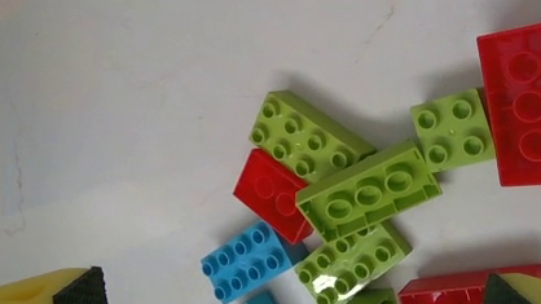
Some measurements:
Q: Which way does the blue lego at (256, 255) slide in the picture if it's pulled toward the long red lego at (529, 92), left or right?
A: right
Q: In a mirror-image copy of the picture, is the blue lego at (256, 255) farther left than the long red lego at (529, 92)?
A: no
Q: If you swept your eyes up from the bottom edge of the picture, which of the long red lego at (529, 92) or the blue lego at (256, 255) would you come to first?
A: the blue lego
